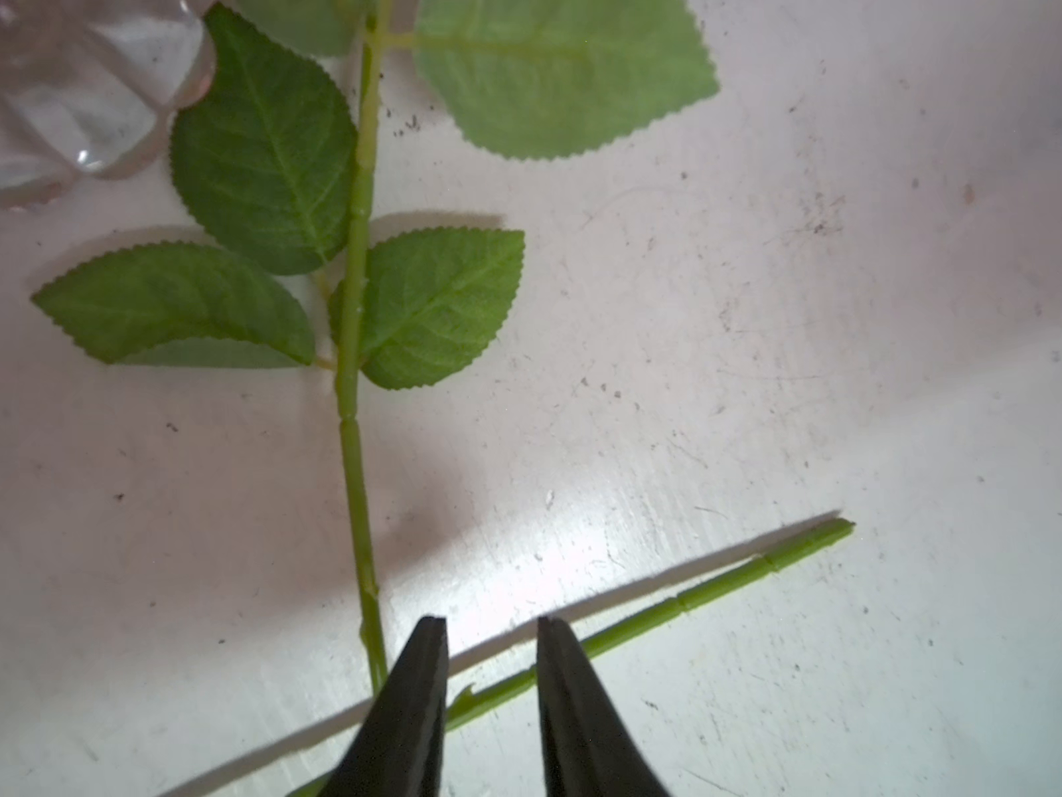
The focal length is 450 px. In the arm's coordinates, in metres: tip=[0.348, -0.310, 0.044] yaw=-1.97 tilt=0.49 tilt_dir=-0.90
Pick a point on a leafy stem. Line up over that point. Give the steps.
Leafy stem: at (352, 344)
Spot straight below the gripper: (463, 583)
Gap right in the image ≈ -0.028 m
Gap up in the image ≈ 0.061 m
Image right, in the arm's axes = (cos(yaw), sin(yaw)) = (cos(-1.97), sin(-1.97)) = (-0.389, -0.921)
Image up, in the arm's axes = (-sin(yaw), cos(yaw)) = (0.921, -0.389)
Move = gap right * image right + gap up * image up = -0.028 * (-0.389, -0.921) + 0.061 * (0.921, -0.389) = (0.067, 0.002) m
New position = tip + move = (0.348, -0.310) + (0.067, 0.002) = (0.415, -0.308) m
Length of the move = sqrt(0.067^2 + 0.002^2) = 0.067 m
Already lined up (within 0.02 m)? 0.067 >= 0.02, so no
